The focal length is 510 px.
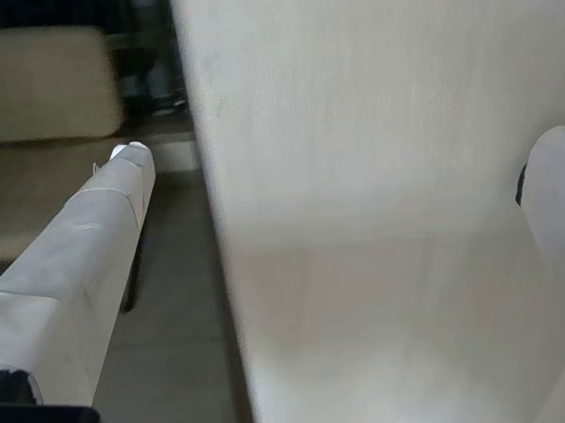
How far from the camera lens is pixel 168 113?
2.23 metres

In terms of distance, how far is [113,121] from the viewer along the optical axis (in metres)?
1.94

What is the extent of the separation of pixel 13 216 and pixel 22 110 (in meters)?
0.48

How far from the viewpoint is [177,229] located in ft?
6.93

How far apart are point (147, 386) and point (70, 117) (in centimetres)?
102.1

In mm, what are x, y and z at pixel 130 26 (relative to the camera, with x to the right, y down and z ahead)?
(-601, -736, 1991)

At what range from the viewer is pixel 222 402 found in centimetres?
157.1

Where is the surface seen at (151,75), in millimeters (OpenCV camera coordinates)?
(-552, -576, 2127)

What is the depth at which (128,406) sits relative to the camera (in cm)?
157.2

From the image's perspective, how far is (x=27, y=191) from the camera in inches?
67.42

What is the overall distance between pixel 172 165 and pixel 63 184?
639 mm

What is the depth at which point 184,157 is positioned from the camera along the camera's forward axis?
2290 millimetres

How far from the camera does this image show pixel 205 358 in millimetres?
1681

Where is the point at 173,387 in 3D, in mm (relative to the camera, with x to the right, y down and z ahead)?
(-340, 552, 1610)

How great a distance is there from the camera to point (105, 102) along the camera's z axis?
6.227ft
